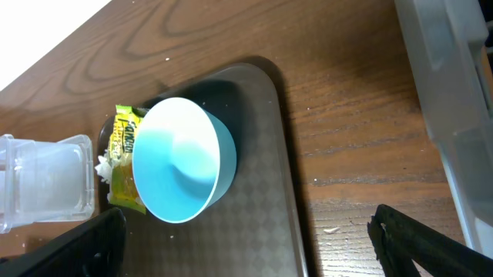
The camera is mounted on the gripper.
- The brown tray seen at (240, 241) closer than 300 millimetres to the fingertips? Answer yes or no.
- Yes.
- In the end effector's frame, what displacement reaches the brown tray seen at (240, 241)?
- 4 millimetres left; 126 millimetres down; 111 millimetres forward.
